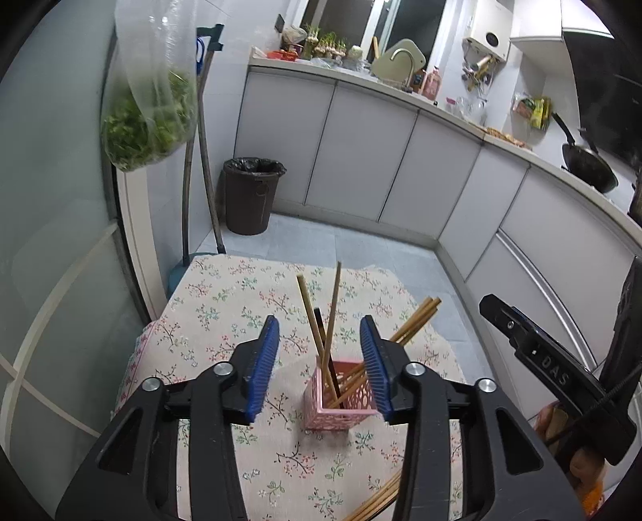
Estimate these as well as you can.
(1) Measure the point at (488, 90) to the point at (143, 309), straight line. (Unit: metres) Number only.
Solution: 2.211
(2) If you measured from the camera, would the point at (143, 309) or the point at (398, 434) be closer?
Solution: point at (398, 434)
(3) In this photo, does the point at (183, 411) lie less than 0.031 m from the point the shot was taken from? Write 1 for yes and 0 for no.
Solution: 0
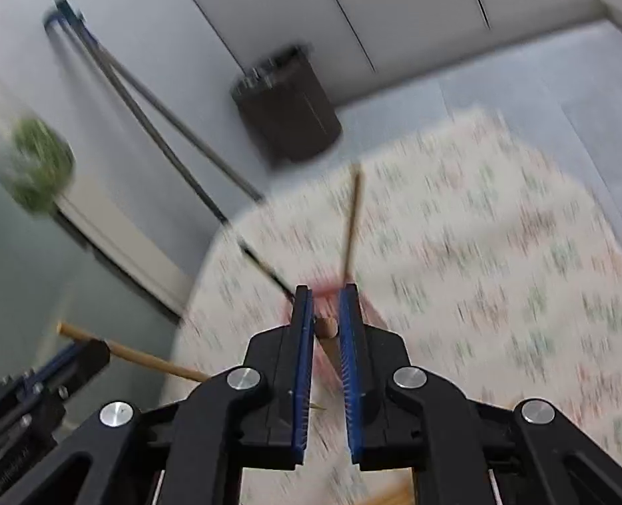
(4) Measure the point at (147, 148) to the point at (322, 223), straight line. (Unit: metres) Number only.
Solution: 0.499
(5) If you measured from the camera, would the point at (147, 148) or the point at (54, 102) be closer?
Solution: point at (54, 102)
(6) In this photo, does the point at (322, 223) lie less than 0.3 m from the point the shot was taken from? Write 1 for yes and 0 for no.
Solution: 0
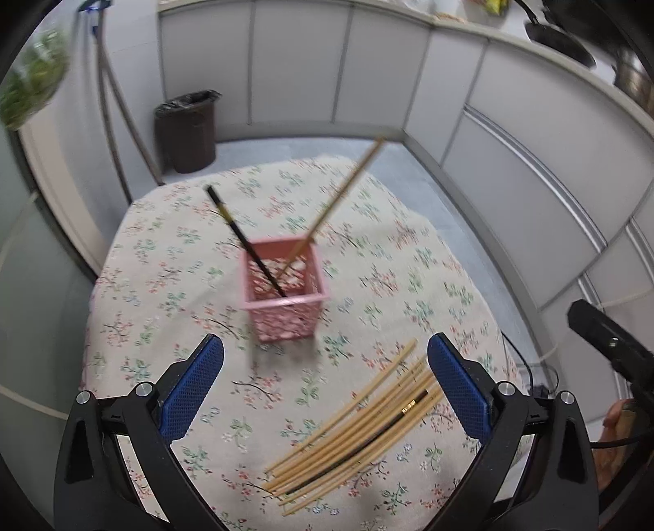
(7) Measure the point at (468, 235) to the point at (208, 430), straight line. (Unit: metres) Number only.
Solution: 0.986
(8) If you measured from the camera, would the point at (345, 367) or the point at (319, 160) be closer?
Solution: point at (345, 367)
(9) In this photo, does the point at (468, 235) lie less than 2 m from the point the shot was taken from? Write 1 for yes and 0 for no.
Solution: 1
